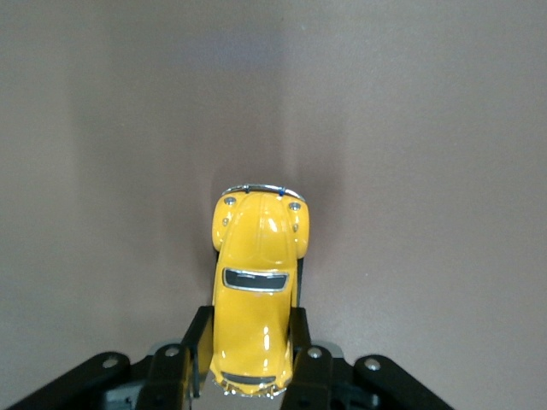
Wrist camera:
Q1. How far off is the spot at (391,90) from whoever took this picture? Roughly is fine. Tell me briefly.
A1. About 17 cm from the camera.

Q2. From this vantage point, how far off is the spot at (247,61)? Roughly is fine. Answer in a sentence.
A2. The spot at (247,61) sits about 17 cm away.

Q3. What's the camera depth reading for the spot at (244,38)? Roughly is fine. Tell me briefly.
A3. Roughly 17 cm.

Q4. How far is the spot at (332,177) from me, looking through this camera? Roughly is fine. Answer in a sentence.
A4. It's roughly 17 cm from the lens.

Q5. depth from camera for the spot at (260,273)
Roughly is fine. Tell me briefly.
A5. Estimated at 15 cm.

